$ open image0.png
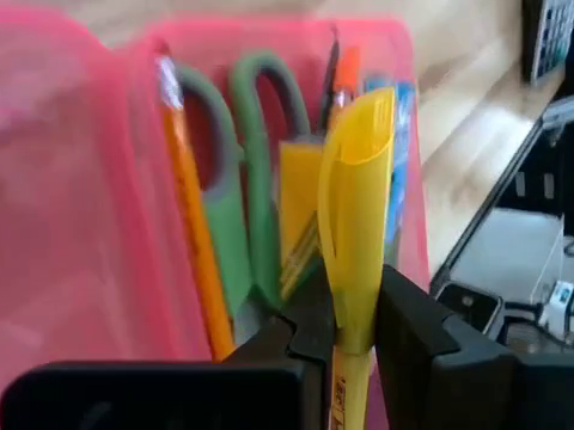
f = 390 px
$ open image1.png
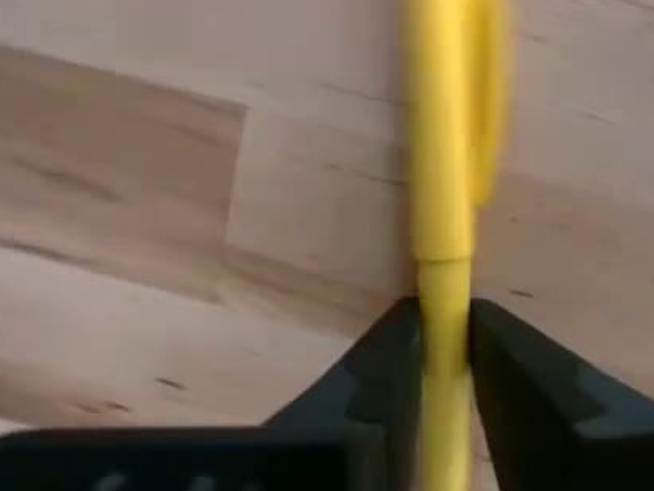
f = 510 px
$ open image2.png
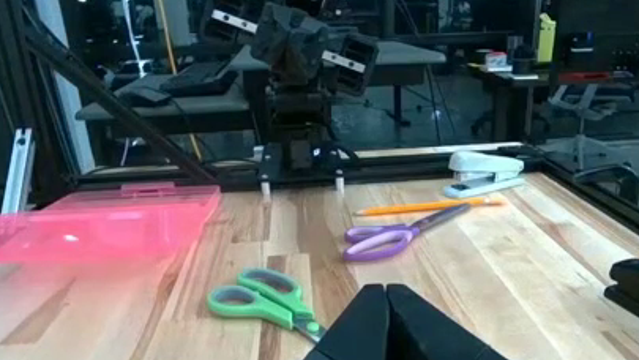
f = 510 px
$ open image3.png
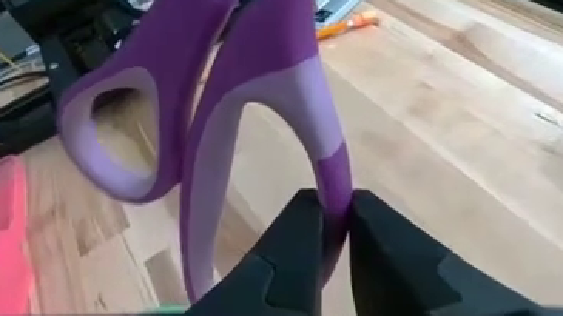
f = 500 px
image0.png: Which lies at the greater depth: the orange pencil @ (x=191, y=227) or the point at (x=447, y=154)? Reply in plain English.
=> The more distant is the point at (x=447, y=154).
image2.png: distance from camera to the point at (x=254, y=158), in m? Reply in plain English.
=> Somewhere near 0.873 m.
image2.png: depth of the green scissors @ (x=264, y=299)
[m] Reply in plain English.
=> Estimated at 0.448 m.
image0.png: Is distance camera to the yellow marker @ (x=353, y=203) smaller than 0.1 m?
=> Yes.
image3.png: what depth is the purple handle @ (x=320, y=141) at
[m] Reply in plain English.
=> The camera is 0.096 m from the purple handle @ (x=320, y=141).
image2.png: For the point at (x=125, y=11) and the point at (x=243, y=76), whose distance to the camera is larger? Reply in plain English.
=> The point at (x=125, y=11) lies farther out.
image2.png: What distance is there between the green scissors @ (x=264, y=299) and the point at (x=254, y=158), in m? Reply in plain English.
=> Close to 0.452 m.
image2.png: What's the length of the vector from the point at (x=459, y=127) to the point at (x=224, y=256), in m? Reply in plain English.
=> Roughly 3.534 m in a straight line.
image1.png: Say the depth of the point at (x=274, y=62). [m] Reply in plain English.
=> I'd say 0.093 m.
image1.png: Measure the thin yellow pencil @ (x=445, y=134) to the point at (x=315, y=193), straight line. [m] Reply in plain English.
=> Approximately 0.028 m.
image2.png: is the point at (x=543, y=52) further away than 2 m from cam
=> Yes.
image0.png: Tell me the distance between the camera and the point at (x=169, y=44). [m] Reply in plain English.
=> Its depth is about 0.139 m.
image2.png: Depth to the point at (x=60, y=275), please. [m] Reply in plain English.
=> Roughly 0.529 m from the viewpoint.
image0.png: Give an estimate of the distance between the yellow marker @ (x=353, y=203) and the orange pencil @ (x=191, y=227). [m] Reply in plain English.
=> About 0.067 m.
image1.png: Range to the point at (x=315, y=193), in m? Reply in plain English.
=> 0.098 m from the camera.
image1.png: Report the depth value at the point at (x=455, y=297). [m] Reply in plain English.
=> Close to 0.090 m.
